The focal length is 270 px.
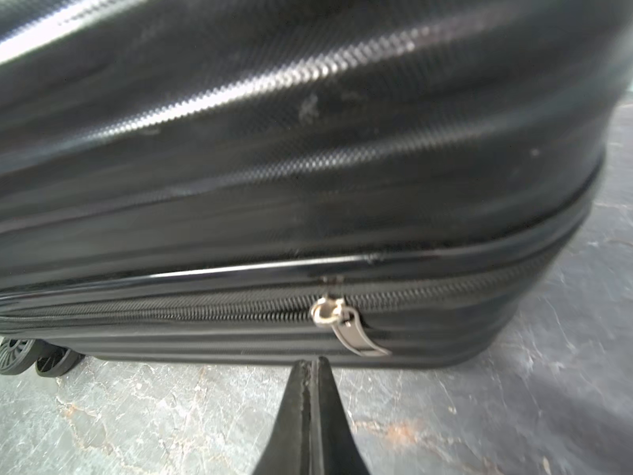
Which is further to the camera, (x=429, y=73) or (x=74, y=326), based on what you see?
(x=74, y=326)

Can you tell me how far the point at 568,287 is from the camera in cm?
17.8

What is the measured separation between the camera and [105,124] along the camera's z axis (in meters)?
0.059

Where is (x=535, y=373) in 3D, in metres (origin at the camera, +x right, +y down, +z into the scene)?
(0.124, 0.071, 0.155)

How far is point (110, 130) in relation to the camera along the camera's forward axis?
0.196 ft

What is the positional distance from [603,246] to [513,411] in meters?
0.129

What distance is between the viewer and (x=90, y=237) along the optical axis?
9.0 centimetres

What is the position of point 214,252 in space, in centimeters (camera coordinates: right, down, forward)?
(-3.4, 0.4, 8.8)

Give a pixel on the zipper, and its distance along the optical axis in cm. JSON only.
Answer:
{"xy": [224, 312], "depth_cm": 10.6}

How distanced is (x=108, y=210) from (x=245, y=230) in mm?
41

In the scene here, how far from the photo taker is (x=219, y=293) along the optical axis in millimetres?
101

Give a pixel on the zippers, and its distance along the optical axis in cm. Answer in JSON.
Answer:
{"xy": [182, 314], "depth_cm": 11.3}

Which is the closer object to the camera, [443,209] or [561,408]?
[443,209]

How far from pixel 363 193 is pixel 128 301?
11.4cm

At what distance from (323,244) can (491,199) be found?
43mm

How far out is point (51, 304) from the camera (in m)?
0.133

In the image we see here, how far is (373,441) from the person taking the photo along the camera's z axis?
15.7cm

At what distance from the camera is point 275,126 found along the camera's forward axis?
0.182 feet
